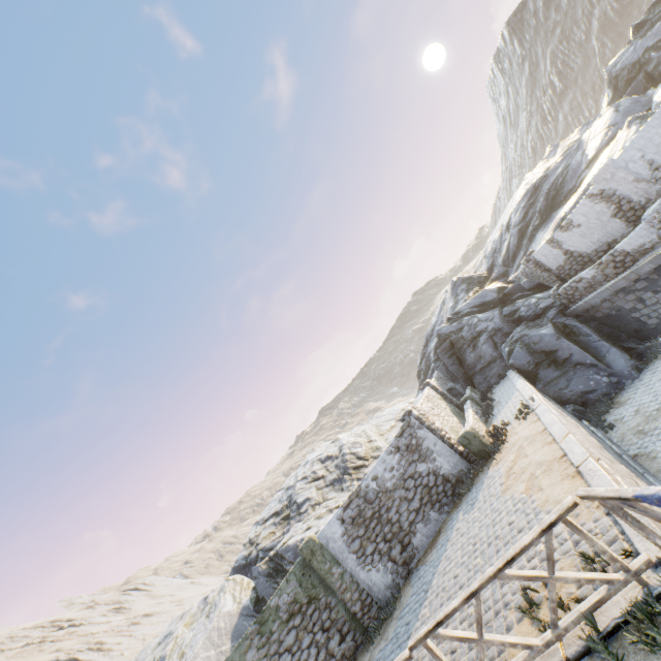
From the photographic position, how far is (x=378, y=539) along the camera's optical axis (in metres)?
11.3

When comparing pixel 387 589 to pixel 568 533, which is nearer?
pixel 568 533

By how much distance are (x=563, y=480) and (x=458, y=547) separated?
3.80 meters

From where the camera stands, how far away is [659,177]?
11375 millimetres

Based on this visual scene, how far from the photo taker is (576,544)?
18.0 ft

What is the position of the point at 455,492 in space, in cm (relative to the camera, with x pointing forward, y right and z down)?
(1192, 453, 583)

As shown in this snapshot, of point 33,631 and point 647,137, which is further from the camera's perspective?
point 33,631

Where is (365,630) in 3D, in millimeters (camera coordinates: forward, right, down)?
(10227, 1071, 9284)

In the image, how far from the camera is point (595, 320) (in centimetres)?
1593

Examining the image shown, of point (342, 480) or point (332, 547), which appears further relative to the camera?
point (342, 480)

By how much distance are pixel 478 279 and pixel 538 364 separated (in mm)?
13909

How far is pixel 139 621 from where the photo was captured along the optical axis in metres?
39.6

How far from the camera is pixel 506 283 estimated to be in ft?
70.6

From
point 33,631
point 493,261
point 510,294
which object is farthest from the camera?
point 33,631

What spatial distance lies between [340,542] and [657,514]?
9.88m

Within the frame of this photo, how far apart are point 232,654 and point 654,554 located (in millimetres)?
11536

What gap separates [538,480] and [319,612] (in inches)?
312

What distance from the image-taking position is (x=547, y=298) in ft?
58.2

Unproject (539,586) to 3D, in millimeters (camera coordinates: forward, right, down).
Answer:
(5559, 3518, 4299)

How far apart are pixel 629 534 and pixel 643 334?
13.7 m

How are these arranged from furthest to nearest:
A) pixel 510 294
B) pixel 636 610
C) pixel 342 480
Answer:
pixel 510 294, pixel 342 480, pixel 636 610

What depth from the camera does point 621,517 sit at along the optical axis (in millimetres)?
3916

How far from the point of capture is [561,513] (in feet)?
14.0
